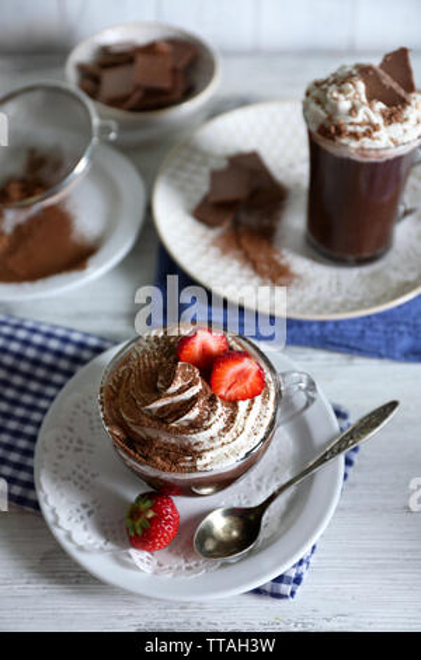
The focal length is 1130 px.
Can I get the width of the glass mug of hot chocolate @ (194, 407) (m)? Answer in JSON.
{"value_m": 0.091}

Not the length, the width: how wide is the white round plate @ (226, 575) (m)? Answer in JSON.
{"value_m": 0.157}

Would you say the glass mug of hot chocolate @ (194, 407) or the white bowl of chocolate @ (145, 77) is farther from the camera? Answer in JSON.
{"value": "white bowl of chocolate"}

